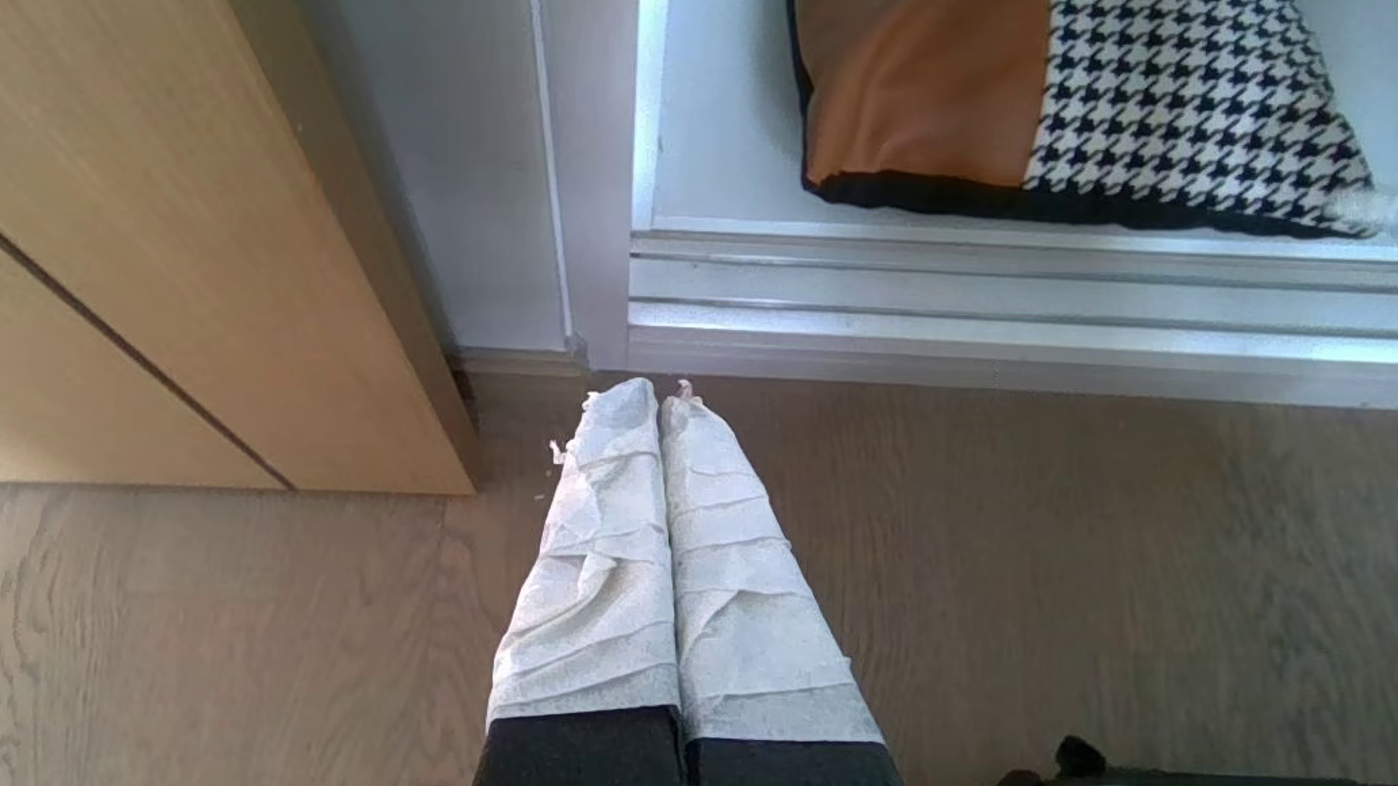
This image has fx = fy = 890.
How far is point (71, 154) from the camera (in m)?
0.327
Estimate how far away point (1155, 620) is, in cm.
71.6
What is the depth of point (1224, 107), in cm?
64.1
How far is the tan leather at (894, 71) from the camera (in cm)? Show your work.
Physical size: about 17.0 cm
Endpoints: (808, 71), (1045, 71)
Size in the image = 1045 - 808 = 237 px
Depth = focal length * physical size / size in the image = 890 * 17.0 / 237 = 63.8 cm
